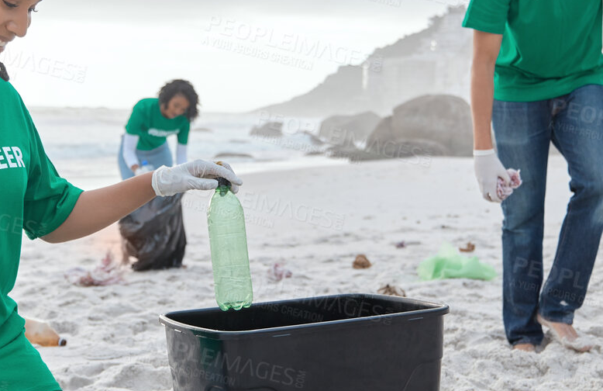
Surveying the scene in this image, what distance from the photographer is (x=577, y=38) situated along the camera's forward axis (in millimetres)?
3327

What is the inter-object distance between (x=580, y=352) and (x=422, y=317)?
66.8 inches

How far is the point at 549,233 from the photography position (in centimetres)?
701

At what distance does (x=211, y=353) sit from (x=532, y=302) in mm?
2055

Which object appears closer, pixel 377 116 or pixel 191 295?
pixel 191 295

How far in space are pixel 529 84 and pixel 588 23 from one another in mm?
369

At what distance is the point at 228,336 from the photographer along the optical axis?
170cm

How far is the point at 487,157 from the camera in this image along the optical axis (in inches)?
129

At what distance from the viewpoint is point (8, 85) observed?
218cm

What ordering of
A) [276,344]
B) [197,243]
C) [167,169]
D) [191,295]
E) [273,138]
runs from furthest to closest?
[273,138]
[197,243]
[191,295]
[167,169]
[276,344]

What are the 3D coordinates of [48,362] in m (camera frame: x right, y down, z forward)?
(-1.11, 0.73, 3.23)

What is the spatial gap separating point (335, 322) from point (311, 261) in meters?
3.98

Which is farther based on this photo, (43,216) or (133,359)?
(133,359)

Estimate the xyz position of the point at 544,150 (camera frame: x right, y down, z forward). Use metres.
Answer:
(1.11, -0.21, 3.50)

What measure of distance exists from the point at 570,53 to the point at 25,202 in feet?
7.79

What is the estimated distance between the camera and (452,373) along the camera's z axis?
305cm

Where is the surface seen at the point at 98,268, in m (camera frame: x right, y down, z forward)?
(-1.40, 0.50, 5.11)

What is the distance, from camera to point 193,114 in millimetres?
7021

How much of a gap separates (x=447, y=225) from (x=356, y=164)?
8.47 meters

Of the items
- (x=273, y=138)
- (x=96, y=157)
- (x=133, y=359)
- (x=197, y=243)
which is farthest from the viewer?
(x=273, y=138)

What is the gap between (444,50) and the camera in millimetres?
79605

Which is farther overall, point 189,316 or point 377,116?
point 377,116

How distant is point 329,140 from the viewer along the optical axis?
108 feet
